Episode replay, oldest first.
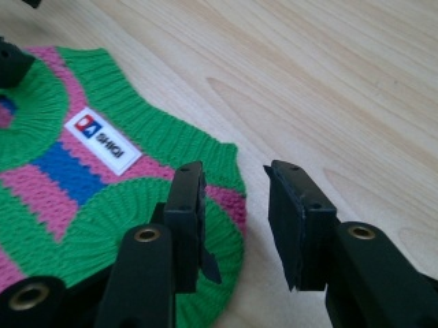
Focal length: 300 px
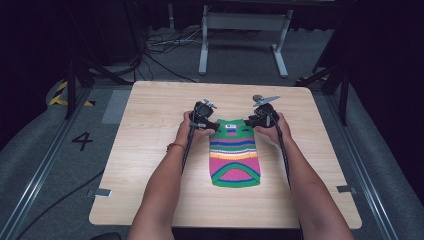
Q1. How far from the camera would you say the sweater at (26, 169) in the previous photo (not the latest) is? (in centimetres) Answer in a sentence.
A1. The camera sees the sweater at (26, 169) in the previous photo (not the latest) at a depth of 11.5 cm.

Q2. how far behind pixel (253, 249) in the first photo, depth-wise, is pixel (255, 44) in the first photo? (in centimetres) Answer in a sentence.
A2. Relative to the camera, pixel (255, 44) in the first photo is deeper than pixel (253, 249) in the first photo by 5.2 cm.

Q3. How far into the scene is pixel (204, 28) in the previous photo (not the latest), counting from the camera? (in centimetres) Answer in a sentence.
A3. As far as I can tell, pixel (204, 28) in the previous photo (not the latest) is 17.8 cm from the camera.

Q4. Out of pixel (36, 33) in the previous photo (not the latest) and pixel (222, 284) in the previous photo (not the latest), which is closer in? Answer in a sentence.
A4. In the comparison between pixel (36, 33) in the previous photo (not the latest) and pixel (222, 284) in the previous photo (not the latest), the closer to the camera is pixel (222, 284) in the previous photo (not the latest).

